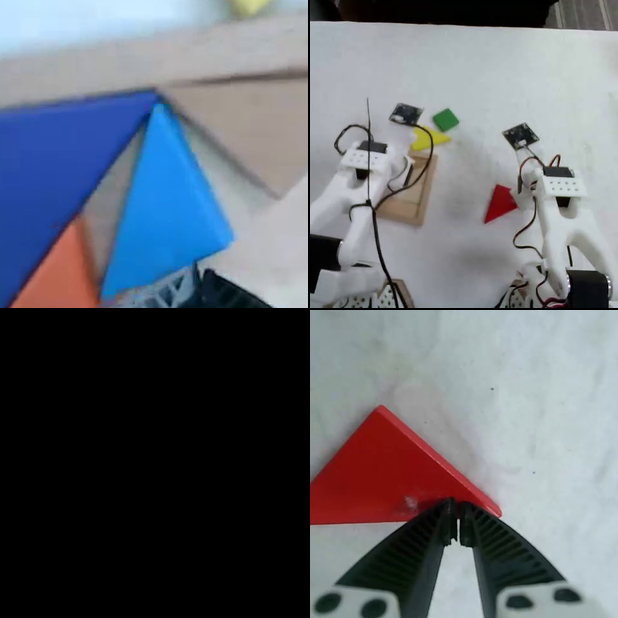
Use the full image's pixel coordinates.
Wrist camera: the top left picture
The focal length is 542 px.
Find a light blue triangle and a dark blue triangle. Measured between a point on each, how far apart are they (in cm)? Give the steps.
Light blue triangle: pixel (161, 208), depth ≈ 11.5 cm
Dark blue triangle: pixel (28, 171), depth ≈ 11.2 cm
Difference across the image ≈ 2.8 cm
Depth difference = 11.5 - 11.2 = 0.3 cm
Distance = √(difference across the image² + depth difference²) = √(2.8² + 0.3²) = 2.8 cm
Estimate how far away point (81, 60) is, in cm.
10.6
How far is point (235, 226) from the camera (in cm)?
12.2
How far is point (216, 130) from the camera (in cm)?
10.7
